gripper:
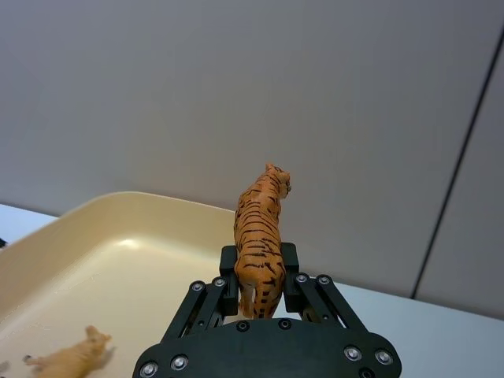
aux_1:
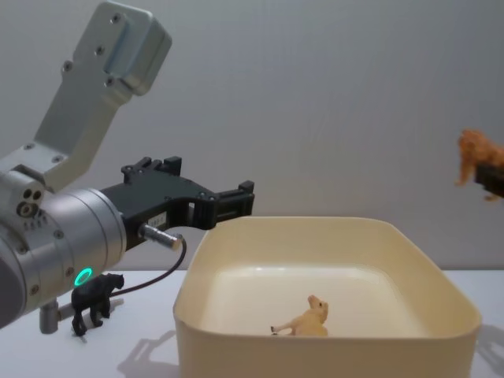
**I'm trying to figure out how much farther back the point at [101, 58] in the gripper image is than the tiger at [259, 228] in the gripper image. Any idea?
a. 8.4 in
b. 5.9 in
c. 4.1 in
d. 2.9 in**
a

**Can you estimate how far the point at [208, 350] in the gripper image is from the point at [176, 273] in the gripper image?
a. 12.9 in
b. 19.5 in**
a

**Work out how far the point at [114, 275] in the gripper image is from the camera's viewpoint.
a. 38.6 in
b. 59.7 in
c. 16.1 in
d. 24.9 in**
c

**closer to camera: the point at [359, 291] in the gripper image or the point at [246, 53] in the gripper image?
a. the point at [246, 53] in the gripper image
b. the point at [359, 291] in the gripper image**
a

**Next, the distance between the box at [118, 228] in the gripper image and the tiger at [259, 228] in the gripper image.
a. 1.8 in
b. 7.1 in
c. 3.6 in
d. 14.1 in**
d

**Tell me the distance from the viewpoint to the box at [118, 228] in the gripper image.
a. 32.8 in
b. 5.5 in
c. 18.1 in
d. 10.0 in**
c

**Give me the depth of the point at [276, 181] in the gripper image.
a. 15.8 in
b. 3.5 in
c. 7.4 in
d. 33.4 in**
c

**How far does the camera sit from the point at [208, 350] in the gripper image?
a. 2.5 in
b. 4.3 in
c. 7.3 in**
b

